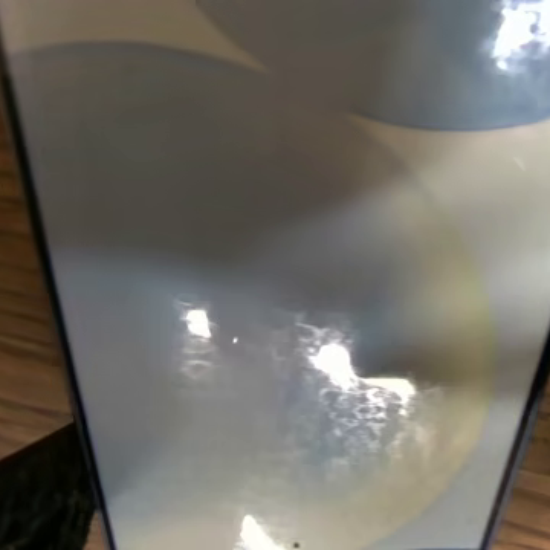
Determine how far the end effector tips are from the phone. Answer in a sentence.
The phone lies roughly 6 cm from the fingertips.
